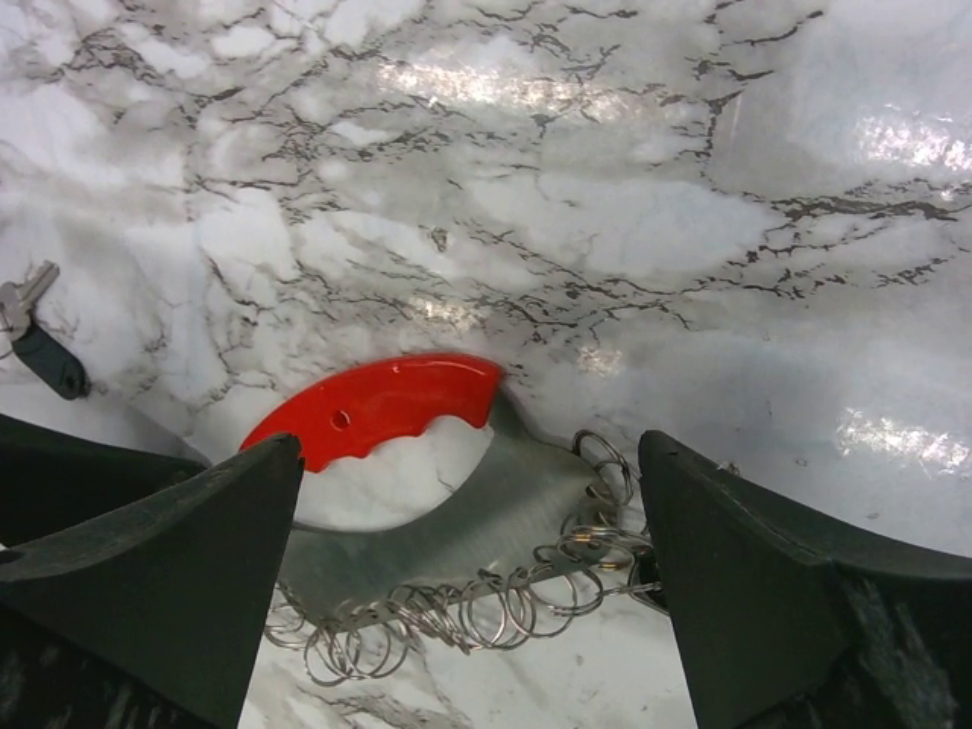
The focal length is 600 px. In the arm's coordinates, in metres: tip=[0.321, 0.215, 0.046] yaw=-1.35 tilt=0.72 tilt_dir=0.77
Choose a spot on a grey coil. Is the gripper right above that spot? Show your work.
Grey coil: at (488, 614)
Spot straight below the gripper: (514, 406)
Offset right in the picture: about -0.012 m
Offset up in the picture: about -0.079 m
Picture right, in the arm's axes = (cos(yaw), sin(yaw)) = (cos(-1.35), sin(-1.35)) = (0.219, -0.976)
Picture up, in the arm's axes = (-sin(yaw), cos(yaw)) = (0.976, 0.219)
Move = offset right * picture right + offset up * picture up = -0.012 * (0.219, -0.976) + (-0.079) * (0.976, 0.219) = (-0.080, -0.006) m
Goal = tip + move = (0.321, 0.215) + (-0.080, -0.006) = (0.241, 0.209) m
Length of the move = sqrt((-0.080)^2 + (-0.006)^2) = 0.080 m
Lined up (within 0.02 m)? 0.080 >= 0.02, so no
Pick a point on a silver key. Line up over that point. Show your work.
Silver key: at (18, 299)
Spot straight below the gripper: (514, 406)
Offset right in the picture: about -0.234 m
Offset up in the picture: about 0.020 m
Picture right, in the arm's axes = (cos(yaw), sin(yaw)) = (cos(-1.35), sin(-1.35)) = (0.219, -0.976)
Picture up, in the arm's axes = (-sin(yaw), cos(yaw)) = (0.976, 0.219)
Move = offset right * picture right + offset up * picture up = -0.234 * (0.219, -0.976) + 0.020 * (0.976, 0.219) = (-0.032, 0.233) m
Goal = tip + move = (0.321, 0.215) + (-0.032, 0.233) = (0.289, 0.448) m
Length of the move = sqrt((-0.032)^2 + 0.233^2) = 0.235 m
Lined up before moving (within 0.02 m)? 0.235 >= 0.02, so no
